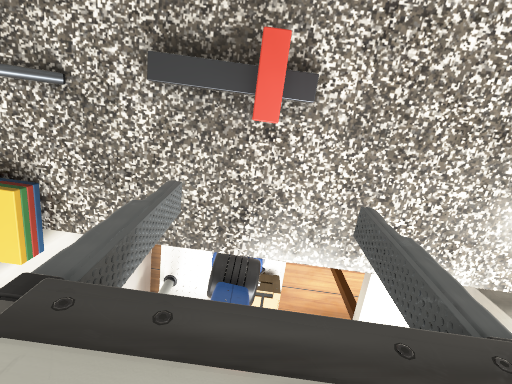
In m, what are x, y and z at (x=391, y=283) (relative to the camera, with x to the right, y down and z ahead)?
(0.069, 0.047, 0.145)

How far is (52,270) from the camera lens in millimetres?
94

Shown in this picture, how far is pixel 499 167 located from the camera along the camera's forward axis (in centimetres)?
41.5

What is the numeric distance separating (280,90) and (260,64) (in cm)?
3.4

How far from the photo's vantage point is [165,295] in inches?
2.96

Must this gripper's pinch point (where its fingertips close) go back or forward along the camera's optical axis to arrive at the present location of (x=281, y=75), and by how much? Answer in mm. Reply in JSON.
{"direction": "forward", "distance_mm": 99}

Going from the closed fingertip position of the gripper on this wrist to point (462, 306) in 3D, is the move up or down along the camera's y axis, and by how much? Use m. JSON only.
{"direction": "down", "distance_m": 0.030}

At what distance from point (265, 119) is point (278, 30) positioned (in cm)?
9.1

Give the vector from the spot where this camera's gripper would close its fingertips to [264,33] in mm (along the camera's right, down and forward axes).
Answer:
(-1, -178, 88)

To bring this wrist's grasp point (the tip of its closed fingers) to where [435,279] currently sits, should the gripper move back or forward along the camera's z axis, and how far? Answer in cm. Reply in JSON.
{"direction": "back", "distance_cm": 8.7}

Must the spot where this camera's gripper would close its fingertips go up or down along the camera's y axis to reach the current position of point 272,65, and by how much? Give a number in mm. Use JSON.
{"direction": "up", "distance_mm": 148}

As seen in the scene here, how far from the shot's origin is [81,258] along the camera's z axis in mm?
102

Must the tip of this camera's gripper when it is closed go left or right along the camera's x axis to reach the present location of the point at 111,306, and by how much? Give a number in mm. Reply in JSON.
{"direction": "left", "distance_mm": 45}

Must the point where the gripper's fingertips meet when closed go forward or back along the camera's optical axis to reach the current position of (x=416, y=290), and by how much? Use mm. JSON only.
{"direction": "back", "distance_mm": 84}

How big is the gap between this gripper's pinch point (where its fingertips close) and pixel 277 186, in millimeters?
229

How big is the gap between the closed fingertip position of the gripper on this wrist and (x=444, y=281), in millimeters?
115

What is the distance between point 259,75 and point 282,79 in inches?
1.00

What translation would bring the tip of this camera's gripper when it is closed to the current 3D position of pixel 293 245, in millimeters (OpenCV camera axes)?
(51, 74, 253)

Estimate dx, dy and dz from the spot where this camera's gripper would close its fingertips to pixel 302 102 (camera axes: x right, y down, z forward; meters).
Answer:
(0.054, -0.136, 0.182)

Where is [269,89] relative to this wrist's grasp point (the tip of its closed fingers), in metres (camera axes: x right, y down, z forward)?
(0.005, -0.125, 0.103)
